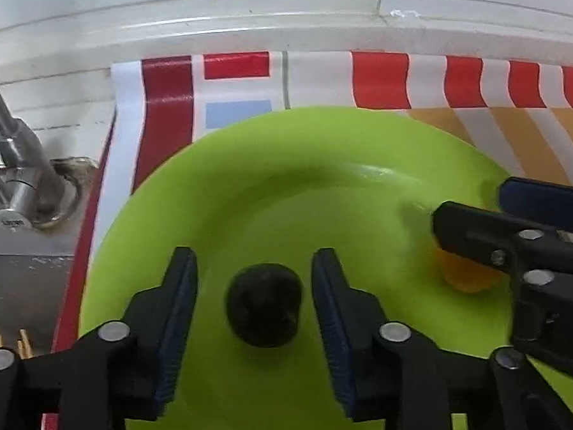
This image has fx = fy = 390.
[request] check: width of the small dark round fruit < 0.01 m?
[reply] no
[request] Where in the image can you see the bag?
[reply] I can't see the bag here.
